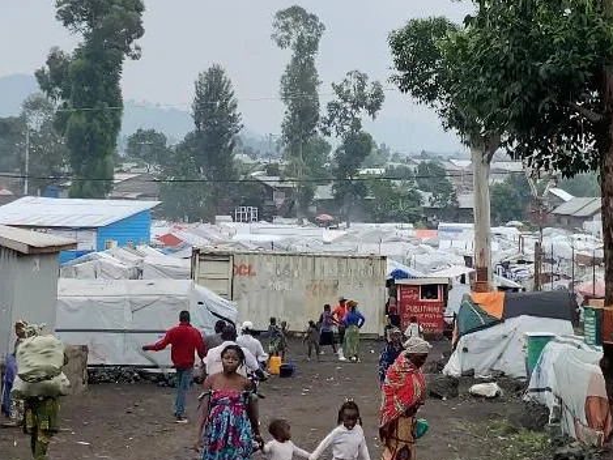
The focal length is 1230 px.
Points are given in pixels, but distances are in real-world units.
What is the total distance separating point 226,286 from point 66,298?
1164 centimetres

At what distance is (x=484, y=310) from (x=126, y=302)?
305 inches

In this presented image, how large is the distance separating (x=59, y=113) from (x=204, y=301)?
159 feet

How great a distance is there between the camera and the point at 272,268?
112ft

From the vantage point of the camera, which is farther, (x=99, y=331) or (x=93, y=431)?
(x=99, y=331)

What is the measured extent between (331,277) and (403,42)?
31.8 ft

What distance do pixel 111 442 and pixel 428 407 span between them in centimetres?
657

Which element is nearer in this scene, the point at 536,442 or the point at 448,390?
the point at 536,442

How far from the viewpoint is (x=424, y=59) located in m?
25.9

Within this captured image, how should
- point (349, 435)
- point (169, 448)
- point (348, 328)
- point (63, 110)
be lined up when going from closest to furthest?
1. point (349, 435)
2. point (169, 448)
3. point (348, 328)
4. point (63, 110)

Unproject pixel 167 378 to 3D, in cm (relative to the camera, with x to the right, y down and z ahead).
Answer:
(-250, 267, 2225)

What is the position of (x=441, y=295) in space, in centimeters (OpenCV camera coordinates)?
(406, 199, 3706)

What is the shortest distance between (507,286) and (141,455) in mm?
29789

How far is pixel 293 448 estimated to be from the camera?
32.7ft

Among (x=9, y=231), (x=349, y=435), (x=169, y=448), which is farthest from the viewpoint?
(x=9, y=231)

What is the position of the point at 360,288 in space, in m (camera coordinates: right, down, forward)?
(1.49, 1.62, 34.20)

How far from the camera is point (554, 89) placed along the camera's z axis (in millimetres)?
11171

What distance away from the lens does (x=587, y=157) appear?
1271 cm

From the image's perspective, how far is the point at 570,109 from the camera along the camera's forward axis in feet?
38.2

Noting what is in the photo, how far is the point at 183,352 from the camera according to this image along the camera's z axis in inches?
650

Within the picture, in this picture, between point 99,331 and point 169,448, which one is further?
point 99,331

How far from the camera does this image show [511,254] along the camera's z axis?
55.5 meters

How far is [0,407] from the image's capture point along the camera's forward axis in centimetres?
1592
